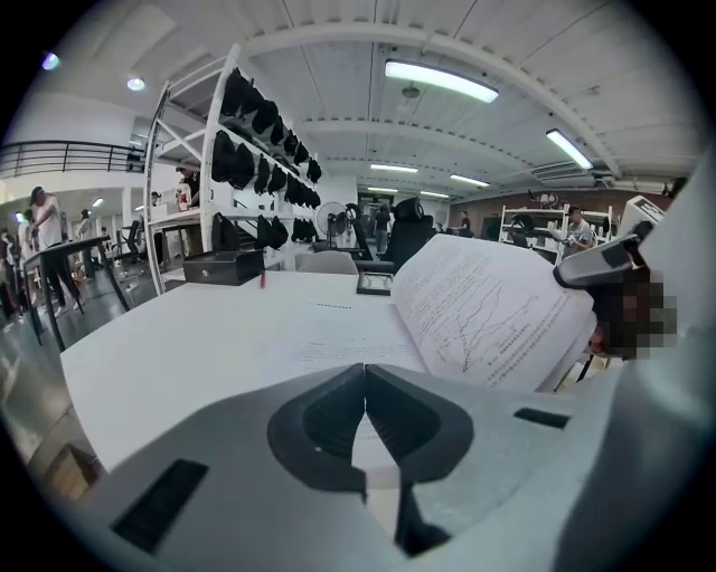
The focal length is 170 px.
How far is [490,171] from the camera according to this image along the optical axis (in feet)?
10.691

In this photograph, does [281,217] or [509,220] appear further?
[509,220]

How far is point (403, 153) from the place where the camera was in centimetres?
343.6

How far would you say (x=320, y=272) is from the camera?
2.606 feet

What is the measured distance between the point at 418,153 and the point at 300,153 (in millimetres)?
3278

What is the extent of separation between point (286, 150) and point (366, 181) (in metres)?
3.922

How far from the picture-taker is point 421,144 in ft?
9.499

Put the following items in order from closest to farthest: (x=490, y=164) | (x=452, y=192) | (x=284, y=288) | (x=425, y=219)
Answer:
(x=284, y=288) < (x=425, y=219) < (x=490, y=164) < (x=452, y=192)

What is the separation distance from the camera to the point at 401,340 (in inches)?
8.91

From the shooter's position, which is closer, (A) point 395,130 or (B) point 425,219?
(B) point 425,219

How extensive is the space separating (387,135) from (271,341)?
395.7 cm

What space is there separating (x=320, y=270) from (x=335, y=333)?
23.50 inches

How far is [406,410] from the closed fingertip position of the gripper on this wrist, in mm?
47

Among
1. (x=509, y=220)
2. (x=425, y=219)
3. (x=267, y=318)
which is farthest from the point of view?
(x=509, y=220)

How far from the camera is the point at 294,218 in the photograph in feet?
5.237

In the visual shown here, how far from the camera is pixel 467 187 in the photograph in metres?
4.249

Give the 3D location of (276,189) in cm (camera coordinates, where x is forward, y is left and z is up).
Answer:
(112.5, 64.5, 71.5)

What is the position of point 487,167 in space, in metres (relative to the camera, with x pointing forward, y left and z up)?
(3.090, -3.118, 2.847)

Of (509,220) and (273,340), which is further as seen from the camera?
(509,220)

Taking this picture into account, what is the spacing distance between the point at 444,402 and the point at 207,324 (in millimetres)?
351

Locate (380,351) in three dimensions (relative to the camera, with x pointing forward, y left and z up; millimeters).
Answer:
(202, -25, -88)

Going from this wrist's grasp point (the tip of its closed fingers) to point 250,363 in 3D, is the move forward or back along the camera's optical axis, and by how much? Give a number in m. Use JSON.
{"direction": "forward", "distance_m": 0.063}

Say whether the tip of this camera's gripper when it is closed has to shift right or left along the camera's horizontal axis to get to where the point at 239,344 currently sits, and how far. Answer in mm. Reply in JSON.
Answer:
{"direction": "left", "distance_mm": 179}

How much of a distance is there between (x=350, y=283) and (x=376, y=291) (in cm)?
9.6

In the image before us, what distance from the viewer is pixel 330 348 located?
20.4 cm

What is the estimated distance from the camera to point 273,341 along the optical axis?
21.7 centimetres

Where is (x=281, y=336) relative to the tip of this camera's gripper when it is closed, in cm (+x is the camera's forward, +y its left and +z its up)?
(11.6, 12.3, -2.7)
